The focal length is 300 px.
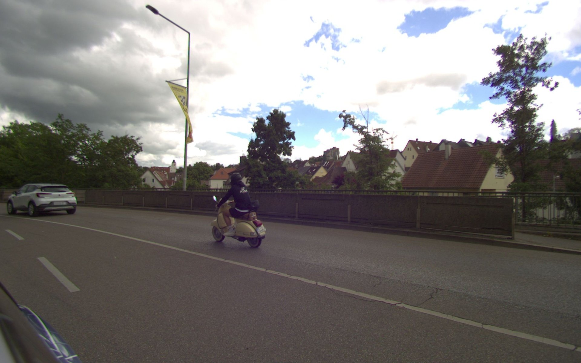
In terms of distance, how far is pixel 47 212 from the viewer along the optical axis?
13283 millimetres

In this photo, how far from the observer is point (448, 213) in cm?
781

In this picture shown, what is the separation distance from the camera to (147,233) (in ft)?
31.0

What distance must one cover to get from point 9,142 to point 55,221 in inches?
1616

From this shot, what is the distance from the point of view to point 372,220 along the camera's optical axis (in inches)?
359

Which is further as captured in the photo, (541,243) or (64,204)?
(64,204)

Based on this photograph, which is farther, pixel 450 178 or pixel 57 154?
pixel 450 178

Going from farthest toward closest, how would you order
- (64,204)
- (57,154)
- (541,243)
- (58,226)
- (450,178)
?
(450,178)
(57,154)
(64,204)
(58,226)
(541,243)

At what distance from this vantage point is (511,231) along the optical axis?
22.7 ft

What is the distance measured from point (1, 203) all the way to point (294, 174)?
23459mm

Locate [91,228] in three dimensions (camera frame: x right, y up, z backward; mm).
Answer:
(-6797, -1642, -10562)

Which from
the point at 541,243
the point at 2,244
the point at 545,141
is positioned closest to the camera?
the point at 541,243

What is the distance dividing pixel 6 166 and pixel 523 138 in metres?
46.4

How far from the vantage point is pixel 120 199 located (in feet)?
60.1

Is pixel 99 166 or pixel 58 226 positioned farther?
pixel 99 166

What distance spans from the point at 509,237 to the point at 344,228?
4042 millimetres

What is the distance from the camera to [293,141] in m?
24.2

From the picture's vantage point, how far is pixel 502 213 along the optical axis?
23.2 feet

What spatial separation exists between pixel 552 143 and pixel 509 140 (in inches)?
68.0

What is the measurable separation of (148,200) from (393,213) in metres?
13.6

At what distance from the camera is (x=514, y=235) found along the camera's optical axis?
6.91m

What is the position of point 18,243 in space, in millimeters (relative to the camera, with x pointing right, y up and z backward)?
(-7060, -1624, -7970)

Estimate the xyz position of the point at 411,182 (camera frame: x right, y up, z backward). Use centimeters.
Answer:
(1704, -33, -4086)
